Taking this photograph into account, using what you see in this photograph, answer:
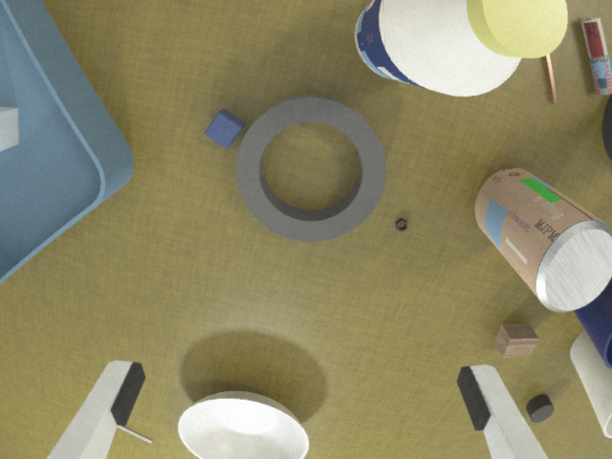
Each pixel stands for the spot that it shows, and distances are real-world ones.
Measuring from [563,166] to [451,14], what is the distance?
0.853ft

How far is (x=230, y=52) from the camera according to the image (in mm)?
276

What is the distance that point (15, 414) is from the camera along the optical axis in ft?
1.571

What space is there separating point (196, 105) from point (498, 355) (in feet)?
1.276

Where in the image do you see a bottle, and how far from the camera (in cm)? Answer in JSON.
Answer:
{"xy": [450, 41], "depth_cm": 12.4}

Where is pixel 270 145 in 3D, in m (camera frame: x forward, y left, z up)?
(0.306, 0.028, 0.065)

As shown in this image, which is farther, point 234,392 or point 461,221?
point 234,392

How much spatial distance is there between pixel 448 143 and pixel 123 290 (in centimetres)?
32.7

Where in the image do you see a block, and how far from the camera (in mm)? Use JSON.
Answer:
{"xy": [225, 128], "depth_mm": 280}

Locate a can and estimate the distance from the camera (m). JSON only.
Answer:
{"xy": [547, 238], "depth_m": 0.210}

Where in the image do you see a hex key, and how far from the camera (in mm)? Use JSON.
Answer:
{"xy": [550, 79], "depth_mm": 269}

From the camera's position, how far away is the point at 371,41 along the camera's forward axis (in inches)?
7.79

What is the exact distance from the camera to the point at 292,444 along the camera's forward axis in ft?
1.380

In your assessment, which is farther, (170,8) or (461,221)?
(461,221)

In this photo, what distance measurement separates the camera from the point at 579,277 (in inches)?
8.24

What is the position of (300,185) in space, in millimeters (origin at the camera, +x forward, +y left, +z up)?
(318, 4, 35)

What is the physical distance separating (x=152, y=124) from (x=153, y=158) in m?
0.028

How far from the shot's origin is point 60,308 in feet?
1.245

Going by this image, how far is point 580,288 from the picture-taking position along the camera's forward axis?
0.212 meters

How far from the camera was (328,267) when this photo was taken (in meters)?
0.348

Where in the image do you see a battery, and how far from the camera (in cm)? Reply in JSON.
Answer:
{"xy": [598, 55], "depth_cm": 24.7}

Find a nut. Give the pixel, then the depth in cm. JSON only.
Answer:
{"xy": [404, 228], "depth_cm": 32.8}
